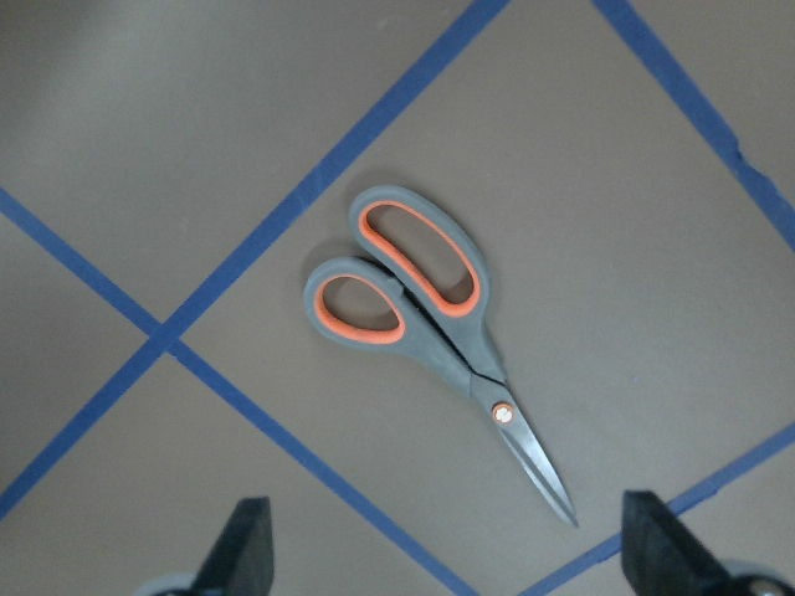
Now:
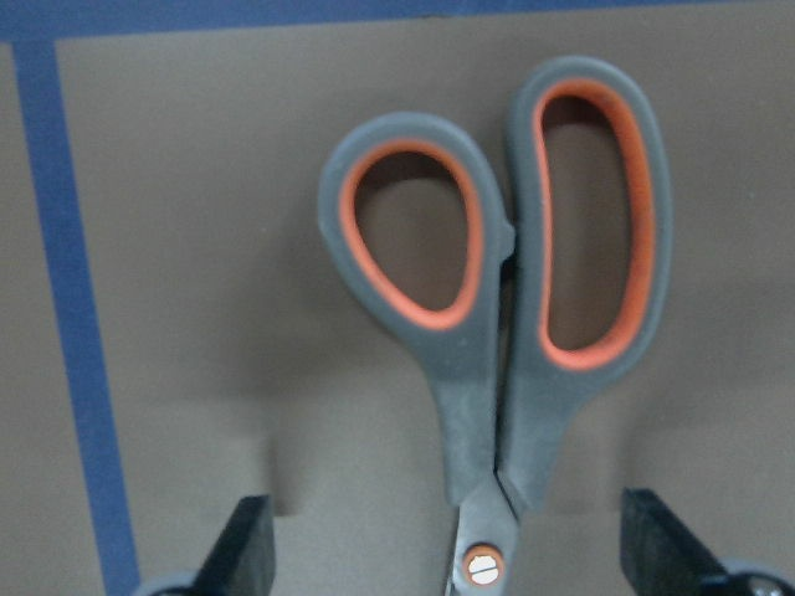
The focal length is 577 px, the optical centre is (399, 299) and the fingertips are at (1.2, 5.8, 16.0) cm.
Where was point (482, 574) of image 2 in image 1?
[505, 416]
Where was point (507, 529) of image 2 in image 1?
[500, 391]
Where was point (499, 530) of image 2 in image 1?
[497, 394]
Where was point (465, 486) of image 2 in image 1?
[467, 387]
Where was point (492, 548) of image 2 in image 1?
[501, 403]
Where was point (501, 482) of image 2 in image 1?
[481, 374]
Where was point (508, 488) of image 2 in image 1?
[487, 374]
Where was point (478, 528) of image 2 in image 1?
[488, 399]
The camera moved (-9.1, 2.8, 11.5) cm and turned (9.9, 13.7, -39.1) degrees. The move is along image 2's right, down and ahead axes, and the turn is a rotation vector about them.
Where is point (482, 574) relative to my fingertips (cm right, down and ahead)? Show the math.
Match in image 1: (505, 416)
Lens distortion: small
Corrected for the turn = (505, 416) rotated by (-9.9, -13.7, 39.1) degrees = (241, 515)
Disparity in x = 241 - 482 = -241 px
Pixels from centre = 241 - 399 = -158 px
Depth = (focal length × move right - pixels from centre × move ahead) / disparity = (577 × (-9.1) - (-158) × 11.5) / (-241) = (-5250.7 - (-1817)) / (-241) = -3433.7 / (-241) = 14.2 cm
Right of the camera = (x - centre x) × depth / focal length = (482 - 399) × 14.2 / 577 = 2.0 cm
Down from the camera = (y - centre y) × depth / focal length = (574 - 299) × 14.2 / 577 = 6.8 cm
From the fingertips = (right, down, depth) - fingertips = (2.0, 6.8, 14.2) - (1.2, 5.8, 16.0) = (0.8, 1.0, -1.8) cm
Between the fingers? yes
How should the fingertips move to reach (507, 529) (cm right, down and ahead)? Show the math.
Match in image 1: (500, 391)
Lens distortion: small
Corrected for the turn = (500, 391) rotated by (-9.9, -13.7, 39.1) degrees = (254, 489)
Disparity in x = 254 - 507 = -253 px
Pixels from centre = 254 - 399 = -145 px
Depth = (focal length × move right - pixels from centre × move ahead) / disparity = (577 × (-9.1) - (-145) × 11.5) / (-253) = (-5250.7 - (-1667.5)) / (-253) = -3583.2 / (-253) = 14.2 cm
Right of the camera = (x - centre x) × depth / focal length = (507 - 399) × 14.2 / 577 = 2.7 cm
Down from the camera = (y - centre y) × depth / focal length = (529 - 299) × 14.2 / 577 = 5.7 cm
From the fingertips = (right, down, depth) - fingertips = (2.7, 5.7, 14.2) - (1.2, 5.8, 16.0) = (1.5, -0.1, -1.8) cm
Between the fingers? yes
